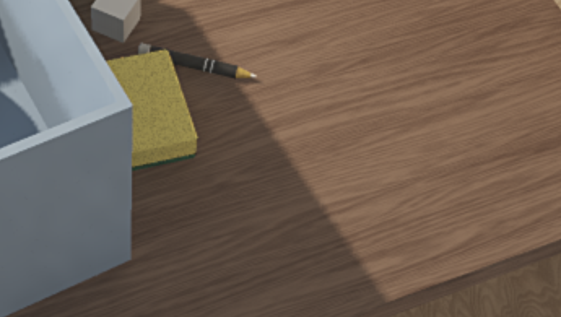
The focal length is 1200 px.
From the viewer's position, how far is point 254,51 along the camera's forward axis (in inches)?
44.41

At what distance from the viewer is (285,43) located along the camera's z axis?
1.137 meters

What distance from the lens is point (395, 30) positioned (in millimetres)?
1160

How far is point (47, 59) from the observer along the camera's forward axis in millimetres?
949

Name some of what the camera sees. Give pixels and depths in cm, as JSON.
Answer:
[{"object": "cube", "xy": [116, 12], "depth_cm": 109.3}]
